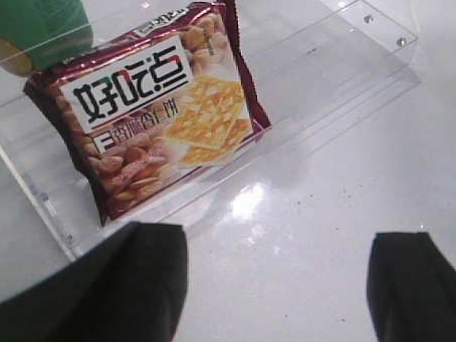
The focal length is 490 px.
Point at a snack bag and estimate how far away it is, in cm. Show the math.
Position in the image: (156, 106)
Opposite edges: (69, 148), (245, 66)
Size in the image = √((245 - 69)² + (148 - 66)²) = 194 px
Physical size ≈ 13.5 cm
Distance = focal length · physical size / size in the image = 490 · 13.5 / 194 = 34.1 cm
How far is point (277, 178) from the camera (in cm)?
39.9
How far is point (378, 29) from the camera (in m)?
0.517
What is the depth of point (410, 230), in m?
0.374
